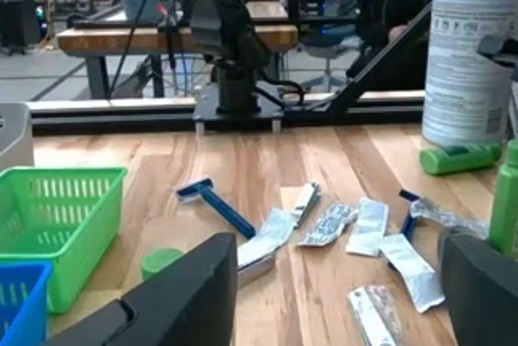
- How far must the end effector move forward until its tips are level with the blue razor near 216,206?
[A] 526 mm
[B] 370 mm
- [B]
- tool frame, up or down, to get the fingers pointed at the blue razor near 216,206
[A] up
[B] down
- [B]
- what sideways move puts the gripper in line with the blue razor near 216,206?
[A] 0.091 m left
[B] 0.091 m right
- [A]
